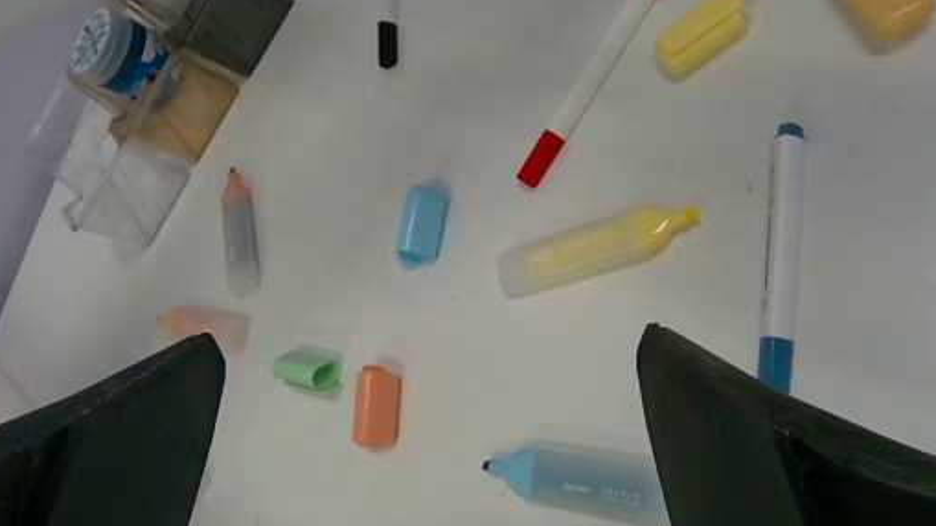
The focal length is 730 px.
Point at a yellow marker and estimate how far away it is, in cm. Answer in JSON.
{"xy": [714, 26], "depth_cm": 33.2}
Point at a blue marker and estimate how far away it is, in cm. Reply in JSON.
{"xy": [787, 173], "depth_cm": 30.5}
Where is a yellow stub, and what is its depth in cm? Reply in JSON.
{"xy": [894, 6], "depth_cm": 28.4}
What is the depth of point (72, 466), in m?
0.09
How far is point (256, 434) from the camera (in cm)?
46.7
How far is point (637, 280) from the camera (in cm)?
33.9
